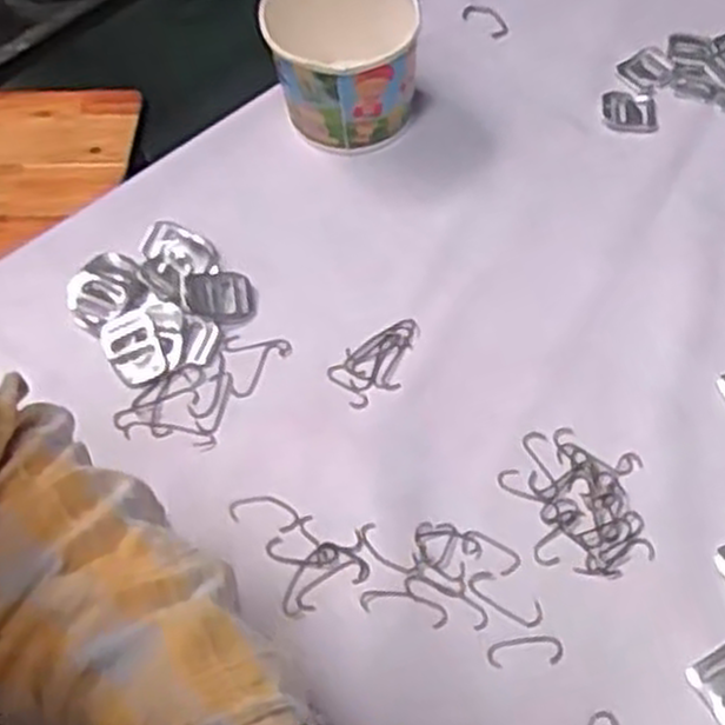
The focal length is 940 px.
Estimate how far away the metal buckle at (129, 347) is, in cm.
50.8
